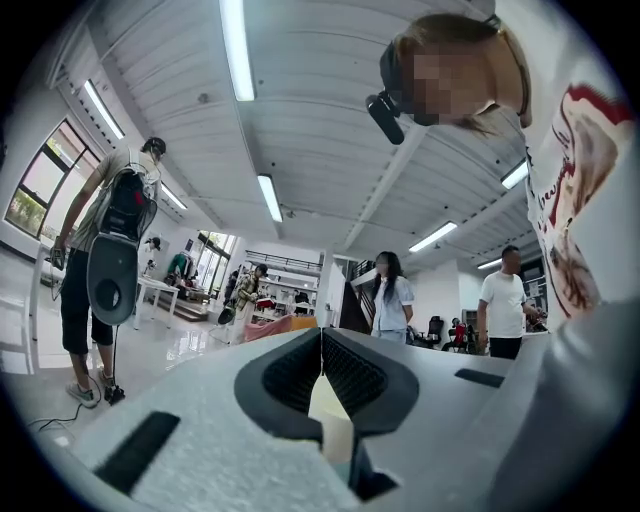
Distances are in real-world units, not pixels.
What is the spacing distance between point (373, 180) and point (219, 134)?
92.99 inches

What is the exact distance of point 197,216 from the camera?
375.2 centimetres

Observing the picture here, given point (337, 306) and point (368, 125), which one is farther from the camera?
point (337, 306)

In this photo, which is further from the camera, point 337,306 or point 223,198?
point 337,306

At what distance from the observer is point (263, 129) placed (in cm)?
152.1

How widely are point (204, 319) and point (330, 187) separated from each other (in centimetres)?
439.9

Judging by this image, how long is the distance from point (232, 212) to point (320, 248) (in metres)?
2.60

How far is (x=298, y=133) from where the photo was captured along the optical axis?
61.54 inches

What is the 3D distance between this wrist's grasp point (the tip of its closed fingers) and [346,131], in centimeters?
203.8

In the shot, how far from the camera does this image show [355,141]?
5.122 feet

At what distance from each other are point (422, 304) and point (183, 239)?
8.80 metres

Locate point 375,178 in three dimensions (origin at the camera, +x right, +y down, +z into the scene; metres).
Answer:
(0.853, -1.141, 2.041)

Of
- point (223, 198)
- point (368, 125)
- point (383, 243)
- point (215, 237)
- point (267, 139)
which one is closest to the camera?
point (368, 125)

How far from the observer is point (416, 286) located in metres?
4.97

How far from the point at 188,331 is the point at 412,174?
4.72m

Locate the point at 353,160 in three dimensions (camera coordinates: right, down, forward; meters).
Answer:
(0.475, -1.283, 1.831)

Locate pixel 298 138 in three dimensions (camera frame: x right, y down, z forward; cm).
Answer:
(-25.6, -147.5, 162.6)

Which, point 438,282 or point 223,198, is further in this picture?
point 438,282

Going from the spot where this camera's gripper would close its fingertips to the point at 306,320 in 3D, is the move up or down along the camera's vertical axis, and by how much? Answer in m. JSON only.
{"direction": "down", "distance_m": 0.833}

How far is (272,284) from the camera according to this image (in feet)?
11.82

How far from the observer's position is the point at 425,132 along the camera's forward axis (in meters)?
1.06

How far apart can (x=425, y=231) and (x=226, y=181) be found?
4325 mm

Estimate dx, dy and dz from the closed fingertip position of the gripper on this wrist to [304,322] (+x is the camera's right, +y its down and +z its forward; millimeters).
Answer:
(-195, 851, 1773)

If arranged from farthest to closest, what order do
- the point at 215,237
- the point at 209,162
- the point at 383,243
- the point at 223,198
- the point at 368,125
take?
1. the point at 215,237
2. the point at 383,243
3. the point at 223,198
4. the point at 209,162
5. the point at 368,125

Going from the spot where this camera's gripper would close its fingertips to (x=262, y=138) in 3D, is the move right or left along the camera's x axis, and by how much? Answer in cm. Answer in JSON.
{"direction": "left", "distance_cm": 75.6}

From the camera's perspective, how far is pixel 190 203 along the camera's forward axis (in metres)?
3.09

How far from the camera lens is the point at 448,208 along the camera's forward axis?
2.16m
